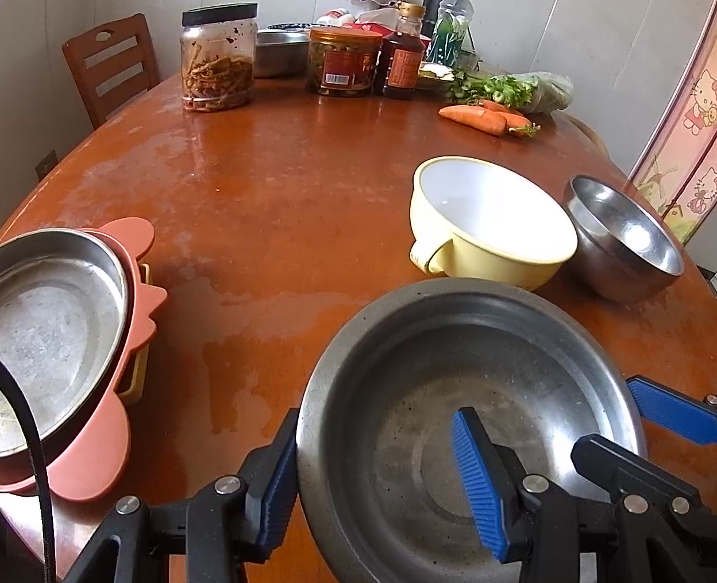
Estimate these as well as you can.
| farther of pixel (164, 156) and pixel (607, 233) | Pixel (164, 156) |
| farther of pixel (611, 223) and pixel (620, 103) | Pixel (620, 103) |
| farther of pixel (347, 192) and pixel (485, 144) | Pixel (485, 144) |
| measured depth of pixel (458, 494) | 127 mm |
